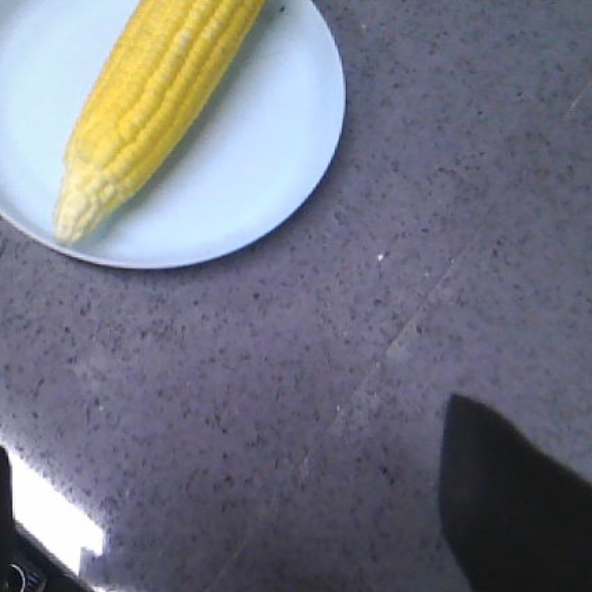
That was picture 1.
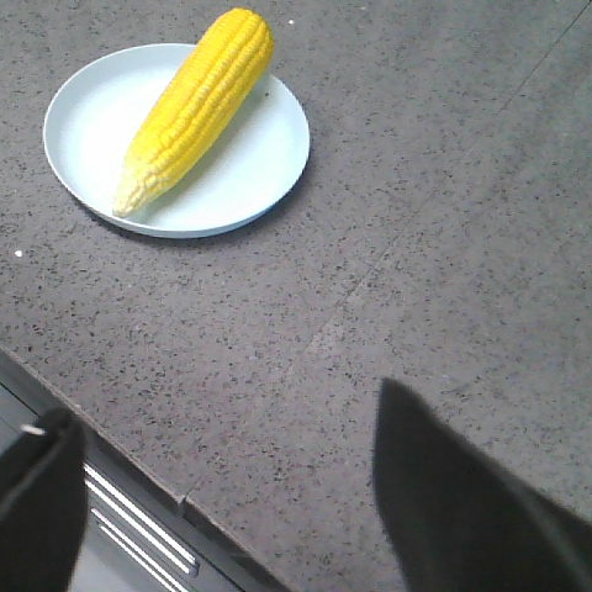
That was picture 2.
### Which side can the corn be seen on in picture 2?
Left

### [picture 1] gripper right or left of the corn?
Right

